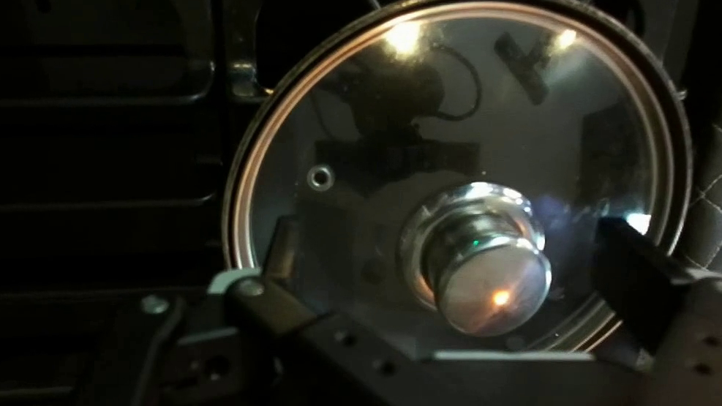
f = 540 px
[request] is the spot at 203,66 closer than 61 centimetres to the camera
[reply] Yes
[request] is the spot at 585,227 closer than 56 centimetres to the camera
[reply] Yes
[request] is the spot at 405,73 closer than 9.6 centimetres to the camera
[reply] No
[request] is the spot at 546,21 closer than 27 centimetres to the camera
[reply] Yes
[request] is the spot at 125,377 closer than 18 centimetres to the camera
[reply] Yes
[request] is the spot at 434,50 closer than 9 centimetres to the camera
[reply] No
